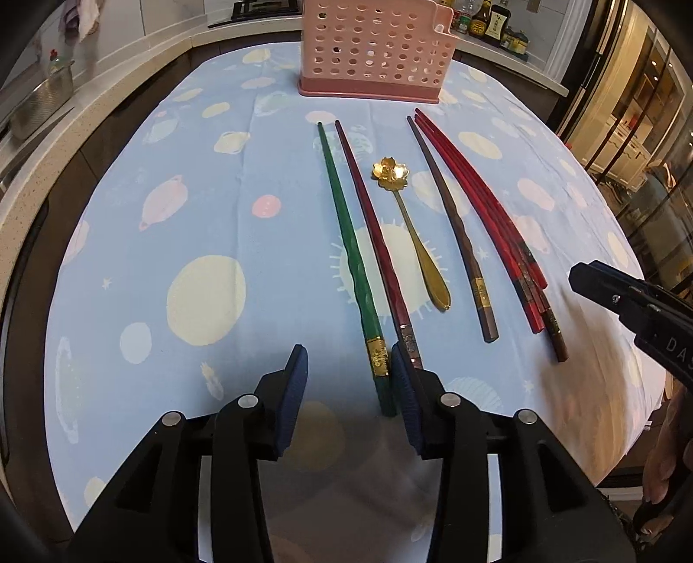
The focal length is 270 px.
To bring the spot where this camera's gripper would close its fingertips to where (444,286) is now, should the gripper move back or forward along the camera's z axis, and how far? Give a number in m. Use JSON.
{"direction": "forward", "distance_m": 0.019}

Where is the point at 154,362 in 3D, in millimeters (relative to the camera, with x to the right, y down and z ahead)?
(-104, 44, 112)

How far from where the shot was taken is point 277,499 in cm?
9.0

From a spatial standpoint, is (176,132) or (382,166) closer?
(382,166)

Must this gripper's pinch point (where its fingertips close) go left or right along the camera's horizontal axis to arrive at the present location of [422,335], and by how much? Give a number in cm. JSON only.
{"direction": "right", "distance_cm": 4.1}

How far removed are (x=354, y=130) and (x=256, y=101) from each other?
12.9 centimetres

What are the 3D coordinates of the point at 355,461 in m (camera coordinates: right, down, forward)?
(0.004, 0.084, 0.103)

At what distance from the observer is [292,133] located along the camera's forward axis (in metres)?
0.21

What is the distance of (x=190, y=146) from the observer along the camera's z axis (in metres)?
0.20

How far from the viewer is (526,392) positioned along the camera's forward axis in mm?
124

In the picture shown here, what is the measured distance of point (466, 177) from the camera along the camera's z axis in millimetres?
202

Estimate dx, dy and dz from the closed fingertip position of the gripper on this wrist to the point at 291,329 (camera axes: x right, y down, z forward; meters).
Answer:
(-0.028, -0.010, 0.001)

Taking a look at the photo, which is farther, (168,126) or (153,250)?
(168,126)

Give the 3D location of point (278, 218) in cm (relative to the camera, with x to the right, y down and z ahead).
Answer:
(-4.4, -4.0, 16.3)

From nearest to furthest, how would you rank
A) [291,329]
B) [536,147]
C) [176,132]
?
[291,329], [176,132], [536,147]

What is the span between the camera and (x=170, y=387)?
0.11 meters

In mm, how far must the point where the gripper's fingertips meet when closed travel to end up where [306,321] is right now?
26

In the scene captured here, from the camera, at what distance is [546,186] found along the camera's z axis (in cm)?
22.7

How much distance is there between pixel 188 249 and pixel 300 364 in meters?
0.11

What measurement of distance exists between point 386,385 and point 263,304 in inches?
2.96

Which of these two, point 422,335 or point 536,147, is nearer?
point 422,335

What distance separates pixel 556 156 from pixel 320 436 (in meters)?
0.46

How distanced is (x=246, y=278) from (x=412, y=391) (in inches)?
4.16

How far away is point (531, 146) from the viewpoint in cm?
27.3

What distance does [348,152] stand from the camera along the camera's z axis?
0.20 metres

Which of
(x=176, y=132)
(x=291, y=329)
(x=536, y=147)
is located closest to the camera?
(x=291, y=329)

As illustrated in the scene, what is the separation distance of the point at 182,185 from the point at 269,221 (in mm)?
89
